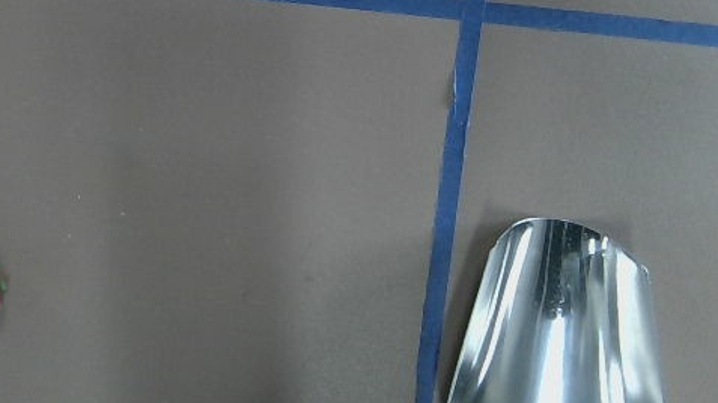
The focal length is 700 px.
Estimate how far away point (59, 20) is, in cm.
34.1
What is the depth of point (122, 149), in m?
0.343
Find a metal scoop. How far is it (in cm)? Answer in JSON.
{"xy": [556, 393], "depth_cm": 31.7}
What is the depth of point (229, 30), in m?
0.336
